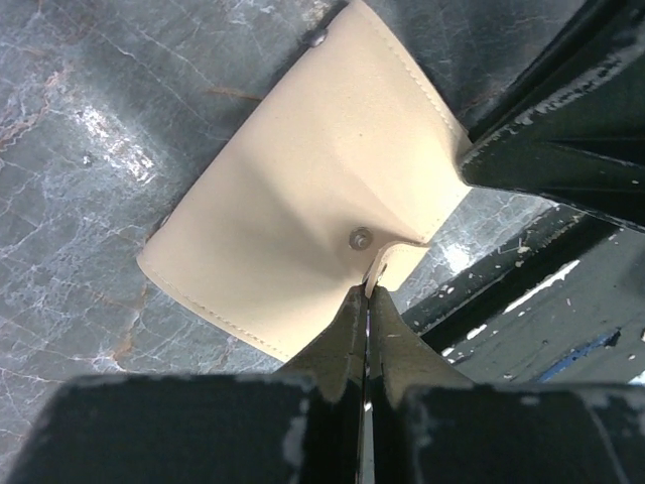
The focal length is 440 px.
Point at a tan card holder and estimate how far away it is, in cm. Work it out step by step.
Location: (313, 192)
Edges: (212, 323), (426, 78)
Apparent size = √((426 − 212)² + (323 − 78)²) = 325 px
True size ≈ 11.1 cm
Depth = focal length × true size / apparent size = 440 × 11.1 / 325 = 15.0 cm
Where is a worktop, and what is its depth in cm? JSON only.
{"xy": [61, 151], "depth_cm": 12.9}
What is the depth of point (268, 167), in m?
0.141
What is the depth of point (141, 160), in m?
0.137
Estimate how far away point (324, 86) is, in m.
0.137
